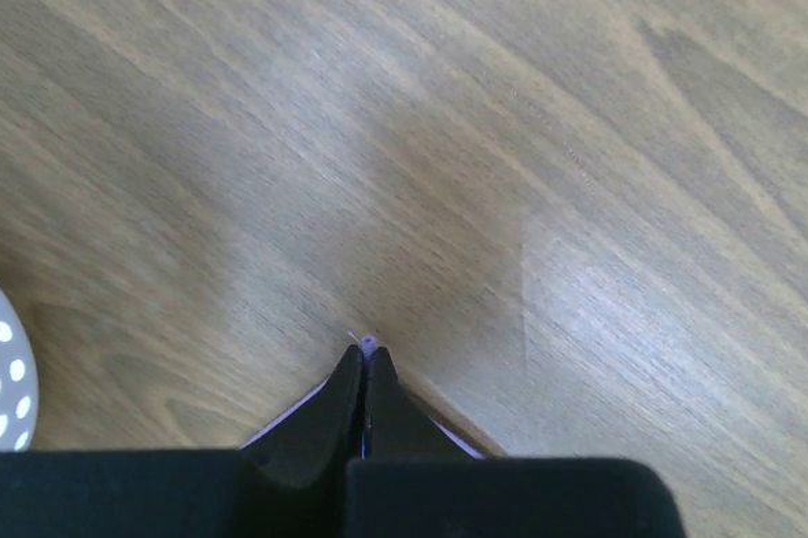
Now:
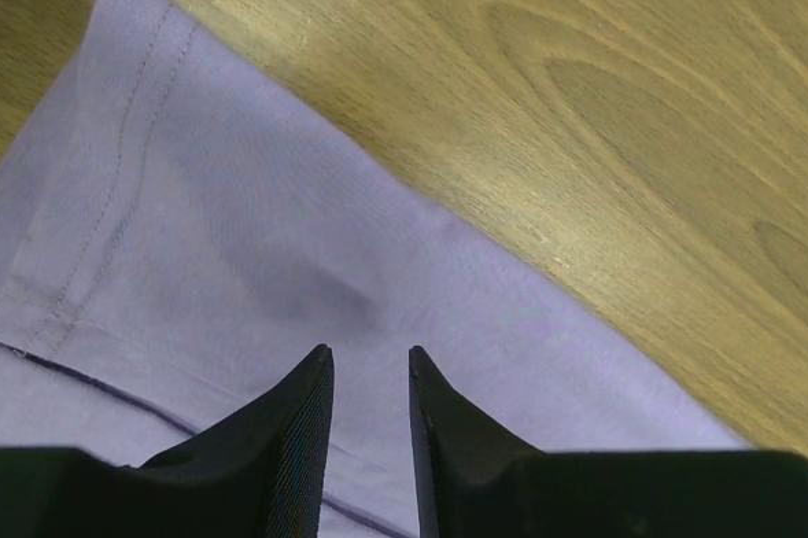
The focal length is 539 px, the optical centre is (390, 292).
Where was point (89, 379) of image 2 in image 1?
out of view
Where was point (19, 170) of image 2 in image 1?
out of view
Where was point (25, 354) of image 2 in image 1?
out of view
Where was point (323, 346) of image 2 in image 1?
on the gripper
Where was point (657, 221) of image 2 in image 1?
out of view
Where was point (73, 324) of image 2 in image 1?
out of view
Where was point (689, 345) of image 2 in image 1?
out of view
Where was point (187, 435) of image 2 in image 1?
on the gripper
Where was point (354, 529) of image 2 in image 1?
out of view
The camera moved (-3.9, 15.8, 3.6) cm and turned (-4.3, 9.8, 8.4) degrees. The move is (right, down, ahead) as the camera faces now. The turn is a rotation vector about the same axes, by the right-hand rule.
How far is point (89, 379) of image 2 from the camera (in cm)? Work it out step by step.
In image 1: out of view, so can't triangulate
Depth ≈ 16.2 cm
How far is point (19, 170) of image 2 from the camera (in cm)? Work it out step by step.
In image 1: out of view, so can't triangulate
Depth ≈ 14.2 cm
